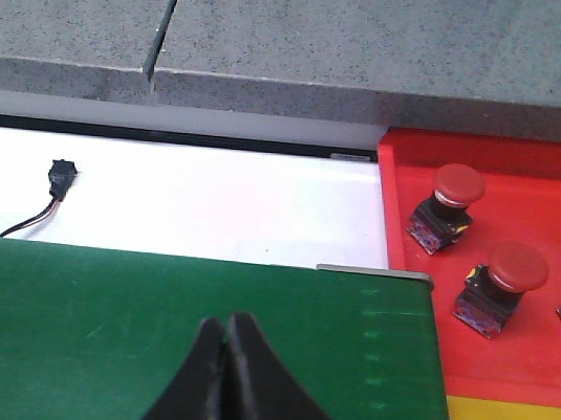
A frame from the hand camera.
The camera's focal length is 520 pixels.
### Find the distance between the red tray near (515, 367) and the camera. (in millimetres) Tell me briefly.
384 mm from the camera.

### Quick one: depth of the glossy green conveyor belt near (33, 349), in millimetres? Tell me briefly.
The camera is 318 mm from the glossy green conveyor belt near (33, 349).

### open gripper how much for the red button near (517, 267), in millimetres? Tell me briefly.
Looks like 37 mm.

